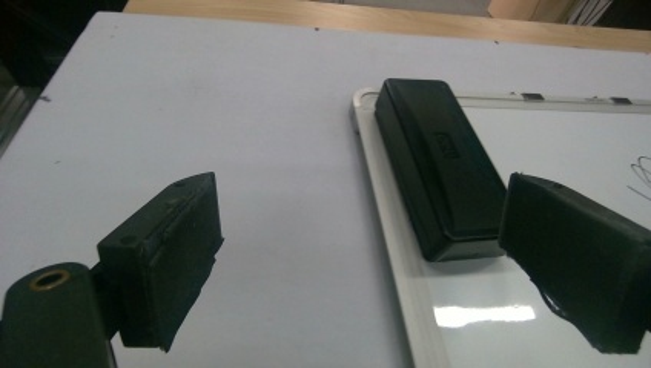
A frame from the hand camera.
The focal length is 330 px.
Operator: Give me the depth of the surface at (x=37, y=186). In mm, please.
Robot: 188
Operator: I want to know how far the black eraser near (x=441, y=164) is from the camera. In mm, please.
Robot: 188
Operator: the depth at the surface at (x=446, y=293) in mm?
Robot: 176
